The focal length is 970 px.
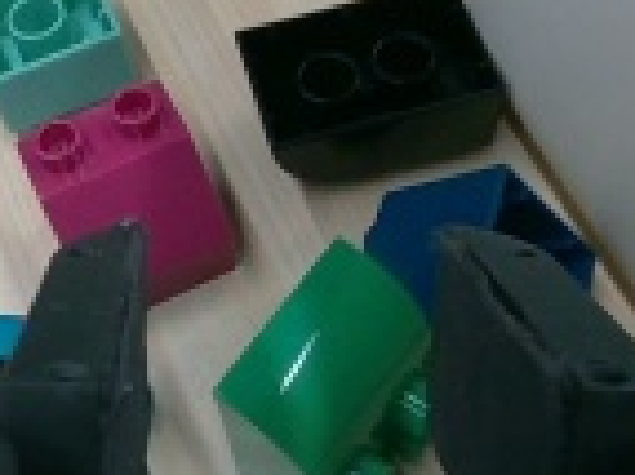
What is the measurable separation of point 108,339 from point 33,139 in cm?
11.1

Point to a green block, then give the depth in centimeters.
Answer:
(326, 383), 14.4 centimeters

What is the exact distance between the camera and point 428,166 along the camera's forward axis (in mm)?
212

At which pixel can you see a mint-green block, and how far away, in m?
(46, 33), 0.207 m

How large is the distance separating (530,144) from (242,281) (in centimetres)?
6.8

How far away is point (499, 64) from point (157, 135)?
70 mm

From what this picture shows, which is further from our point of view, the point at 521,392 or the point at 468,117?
the point at 468,117

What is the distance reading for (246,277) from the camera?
0.20 metres

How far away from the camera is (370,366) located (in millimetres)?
149

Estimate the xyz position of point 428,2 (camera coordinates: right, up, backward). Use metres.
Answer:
(0.023, 0.050, -0.208)

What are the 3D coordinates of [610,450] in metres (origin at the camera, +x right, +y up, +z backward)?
(0.022, -0.016, -0.075)

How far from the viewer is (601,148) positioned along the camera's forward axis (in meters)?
0.18

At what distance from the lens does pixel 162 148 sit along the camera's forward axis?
183 millimetres

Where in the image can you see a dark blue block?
(477, 210)

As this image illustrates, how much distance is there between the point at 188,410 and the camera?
0.19m

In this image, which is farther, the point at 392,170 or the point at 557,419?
the point at 392,170

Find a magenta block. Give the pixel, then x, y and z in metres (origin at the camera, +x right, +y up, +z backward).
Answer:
[130, 179], at (-0.036, 0.011, -0.182)

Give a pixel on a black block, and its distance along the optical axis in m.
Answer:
(370, 82), 0.202 m

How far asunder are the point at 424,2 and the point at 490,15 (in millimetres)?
18

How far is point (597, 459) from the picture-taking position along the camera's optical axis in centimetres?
7.5

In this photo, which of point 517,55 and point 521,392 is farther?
point 517,55

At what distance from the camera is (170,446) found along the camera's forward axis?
0.603 ft
